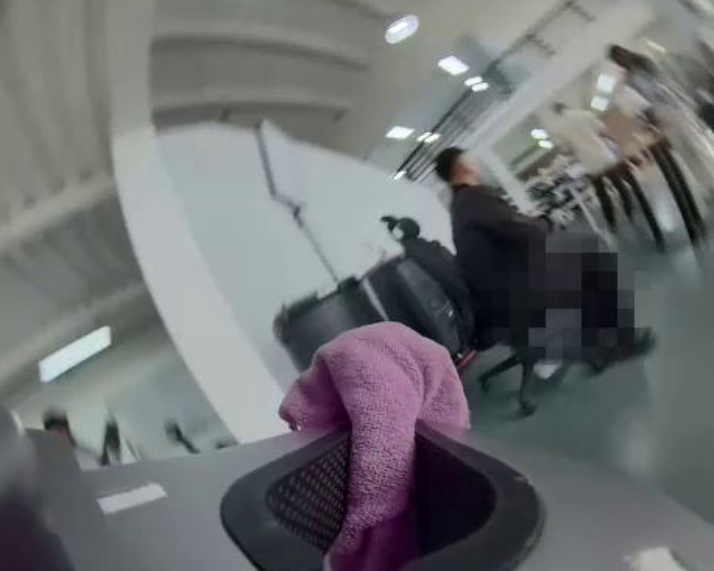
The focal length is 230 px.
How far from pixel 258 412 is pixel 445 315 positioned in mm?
1454

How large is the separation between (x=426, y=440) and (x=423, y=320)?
1.707 meters

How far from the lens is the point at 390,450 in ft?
0.271

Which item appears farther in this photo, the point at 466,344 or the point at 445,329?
the point at 445,329

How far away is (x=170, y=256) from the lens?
864mm

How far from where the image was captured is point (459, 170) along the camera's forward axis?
1.014 meters

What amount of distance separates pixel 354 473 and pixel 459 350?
1.826 m

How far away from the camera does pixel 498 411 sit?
1.014 metres

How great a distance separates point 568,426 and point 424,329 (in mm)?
1160

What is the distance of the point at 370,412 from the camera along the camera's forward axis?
0.287ft

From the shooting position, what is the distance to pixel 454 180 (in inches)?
40.72

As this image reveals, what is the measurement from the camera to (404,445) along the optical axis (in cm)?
8.4

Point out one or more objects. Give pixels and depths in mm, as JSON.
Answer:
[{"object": "cloth", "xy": [378, 397], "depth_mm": 90}]

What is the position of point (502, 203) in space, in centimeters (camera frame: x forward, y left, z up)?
(77.7, -54.3, 32.2)

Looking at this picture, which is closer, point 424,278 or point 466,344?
point 466,344

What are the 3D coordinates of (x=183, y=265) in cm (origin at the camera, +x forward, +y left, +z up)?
(87.5, 71.6, 8.9)

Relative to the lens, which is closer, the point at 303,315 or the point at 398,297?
the point at 303,315

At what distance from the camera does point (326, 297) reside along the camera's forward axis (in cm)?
125.5
